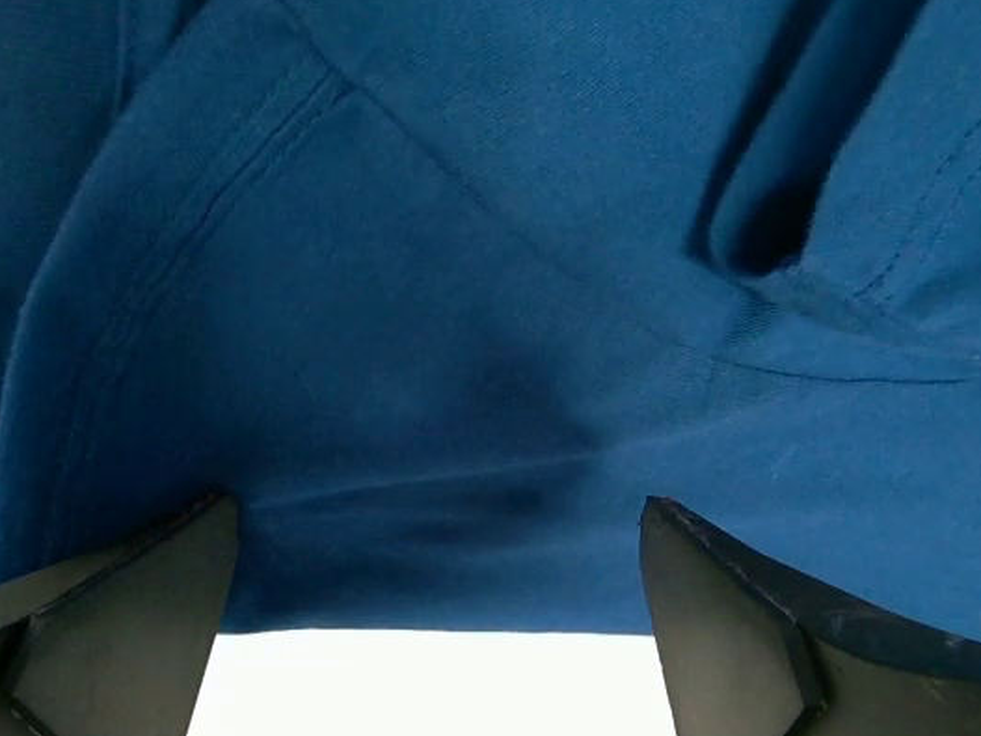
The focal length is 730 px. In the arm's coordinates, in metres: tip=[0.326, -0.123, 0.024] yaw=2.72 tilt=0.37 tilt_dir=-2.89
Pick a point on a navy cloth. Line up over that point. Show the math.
Navy cloth: at (445, 267)
Spot straight below the gripper: (426, 495)
Offset right in the image ≈ 0.005 m
Offset up in the image ≈ 0.049 m
Image right, in the arm's axes = (cos(yaw), sin(yaw)) = (cos(2.72), sin(2.72)) = (-0.912, 0.409)
Image up, in the arm's axes = (-sin(yaw), cos(yaw)) = (-0.409, -0.912)
Move = offset right * image right + offset up * image up = 0.005 * (-0.912, 0.409) + 0.049 * (-0.409, -0.912) = (-0.025, -0.043) m
Goal = tip + move = (0.326, -0.123) + (-0.025, -0.043) = (0.301, -0.166) m
Length of the move = sqrt((-0.025)^2 + (-0.043)^2) = 0.050 m
Already lined up (within 0.02 m)? 0.050 >= 0.02, so no
